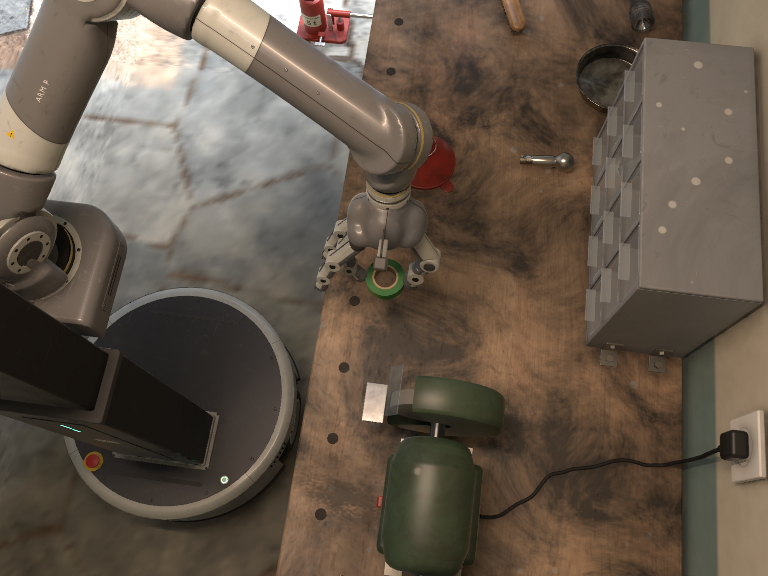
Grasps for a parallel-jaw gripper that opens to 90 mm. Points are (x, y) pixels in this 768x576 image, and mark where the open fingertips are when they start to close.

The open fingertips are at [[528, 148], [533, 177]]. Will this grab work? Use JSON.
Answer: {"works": true}

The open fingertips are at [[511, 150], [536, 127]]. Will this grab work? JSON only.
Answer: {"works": false, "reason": "misses"}

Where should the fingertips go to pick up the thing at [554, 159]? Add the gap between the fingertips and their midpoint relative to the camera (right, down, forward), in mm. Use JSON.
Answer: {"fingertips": [[548, 152], [549, 176]], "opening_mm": 49, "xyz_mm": [305, -228, 1342]}

